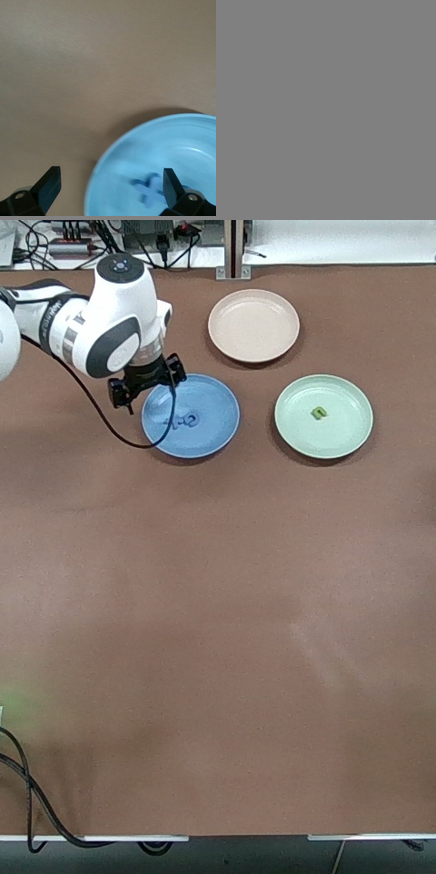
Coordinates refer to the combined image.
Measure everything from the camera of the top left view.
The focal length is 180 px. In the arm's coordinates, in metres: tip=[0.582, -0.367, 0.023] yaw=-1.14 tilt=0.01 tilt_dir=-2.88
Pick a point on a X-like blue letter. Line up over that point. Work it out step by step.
X-like blue letter: pixel (151, 189)
Spot straight below the gripper: (113, 167)
Offset right in the image ~ 0.040 m
Offset up in the image ~ -0.026 m
Image right, in the arm's axes = (cos(yaw), sin(yaw)) = (cos(-1.14), sin(-1.14)) = (0.418, -0.909)
Image up, in the arm's axes = (-sin(yaw), cos(yaw)) = (0.909, 0.418)
Move = offset right * image right + offset up * image up = 0.040 * (0.418, -0.909) + (-0.026) * (0.909, 0.418) = (-0.007, -0.047) m
Goal = tip + move = (0.582, -0.367) + (-0.007, -0.047) = (0.575, -0.414) m
Length of the move = sqrt((-0.007)**2 + (-0.047)**2) = 0.048 m
Lined up already (within 0.02 m)? 0.048 >= 0.02, so no
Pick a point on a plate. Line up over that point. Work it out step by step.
Plate: pixel (212, 148)
Spot straight below the gripper: (113, 167)
Offset right in the image ~ 0.104 m
Offset up in the image ~ 0.017 m
Image right, in the arm's axes = (cos(yaw), sin(yaw)) = (cos(-1.14), sin(-1.14)) = (0.418, -0.909)
Image up, in the arm's axes = (-sin(yaw), cos(yaw)) = (0.909, 0.418)
Move = offset right * image right + offset up * image up = 0.104 * (0.418, -0.909) + 0.017 * (0.909, 0.418) = (0.059, -0.087) m
Goal = tip + move = (0.582, -0.367) + (0.059, -0.087) = (0.641, -0.454) m
Length of the move = sqrt(0.059**2 + (-0.087)**2) = 0.105 m
Lined up already (within 0.02 m)? 0.105 >= 0.02, so no
